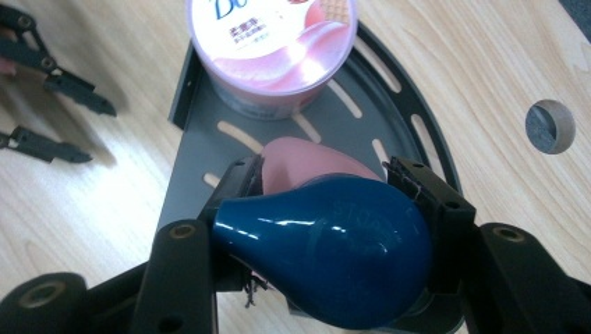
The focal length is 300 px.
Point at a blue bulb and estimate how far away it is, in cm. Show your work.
Pixel: (331, 237)
Opposite edges: (278, 195), (416, 300)
Span in the image = sqrt((416 - 278)**2 + (300 - 195)**2) = 173 px
Physical span ~ 4.2 cm
Distance = focal length * physical span / span in the image = 300 * 4.2 / 173 = 7.3 cm
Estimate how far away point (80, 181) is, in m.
0.22
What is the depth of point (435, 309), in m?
0.23
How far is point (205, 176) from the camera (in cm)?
22.7
